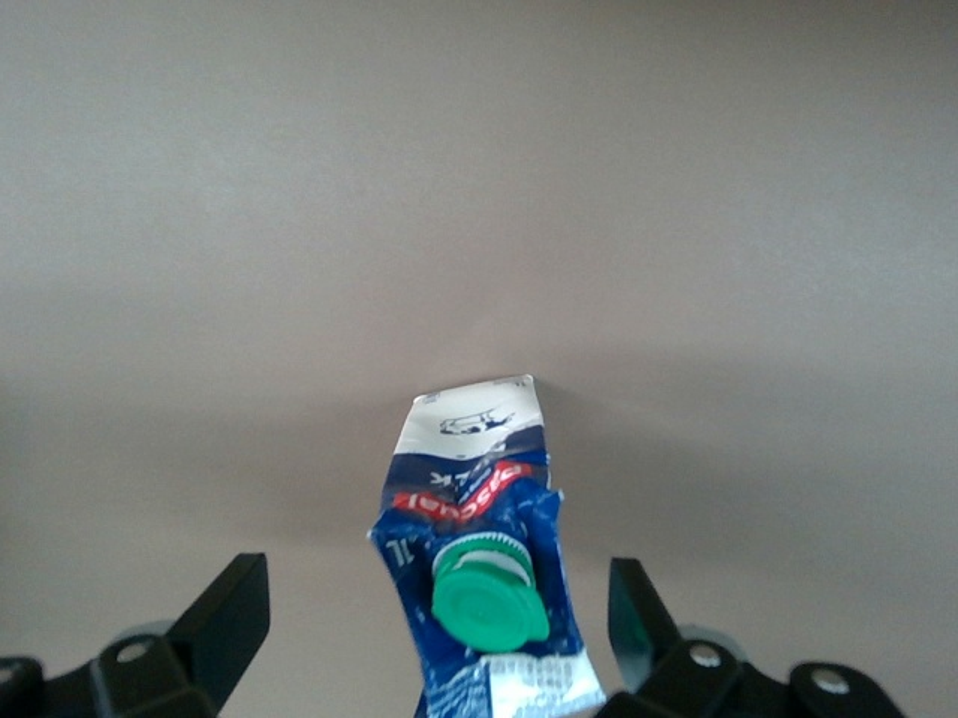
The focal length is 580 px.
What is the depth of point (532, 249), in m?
0.348
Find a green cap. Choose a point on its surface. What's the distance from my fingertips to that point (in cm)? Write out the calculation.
Where the fingertips would meet: at (444, 572), depth ≈ 16.4 cm
Green cap: at (487, 602), depth ≈ 16.7 cm
Ahead = object depth - fingertip depth = 16.7 - 16.4 = 0.3 cm
Right of the fingertips ≈ 1.2 cm
Down from the fingertips ≈ 1.0 cm
Straight-line distance = √(ahead² + right² + down²) = √(0.3² + 1.2² + 1.0²) = 1.6 cm
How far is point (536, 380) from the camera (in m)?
0.363
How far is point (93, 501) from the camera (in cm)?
37.9
